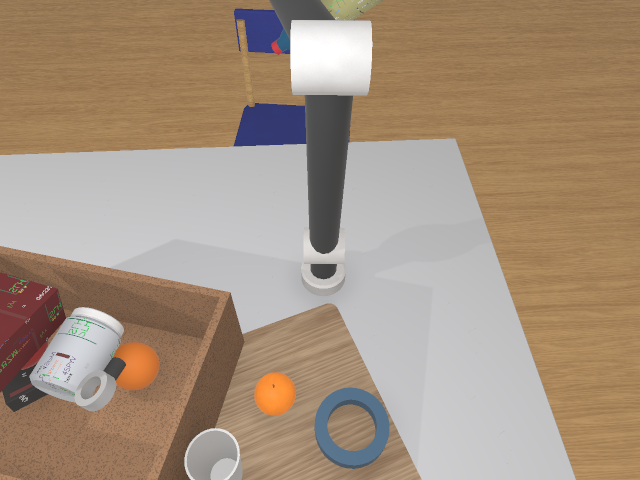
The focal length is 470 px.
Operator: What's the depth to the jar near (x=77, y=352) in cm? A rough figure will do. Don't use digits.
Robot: Sixty-six centimetres.
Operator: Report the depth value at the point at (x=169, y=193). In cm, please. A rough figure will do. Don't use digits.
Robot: One hundred three centimetres.
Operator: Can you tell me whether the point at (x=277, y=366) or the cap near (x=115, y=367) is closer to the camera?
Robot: The cap near (x=115, y=367).
